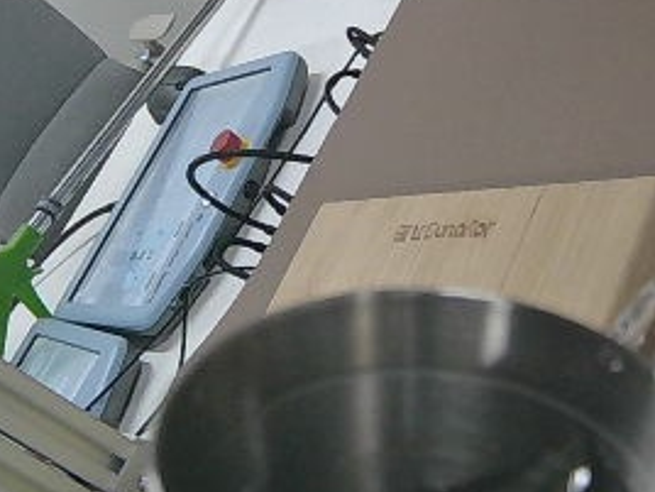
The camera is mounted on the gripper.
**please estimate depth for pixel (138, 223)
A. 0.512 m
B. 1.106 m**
B

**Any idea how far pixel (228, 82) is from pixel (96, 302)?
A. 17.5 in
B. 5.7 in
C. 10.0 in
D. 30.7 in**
C

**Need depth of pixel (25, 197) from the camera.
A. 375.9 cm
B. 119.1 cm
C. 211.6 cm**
C

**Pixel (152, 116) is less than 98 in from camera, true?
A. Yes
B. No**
A

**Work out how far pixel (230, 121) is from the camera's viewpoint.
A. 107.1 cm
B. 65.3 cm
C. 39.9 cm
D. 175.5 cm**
A

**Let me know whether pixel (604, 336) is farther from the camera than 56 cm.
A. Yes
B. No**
B

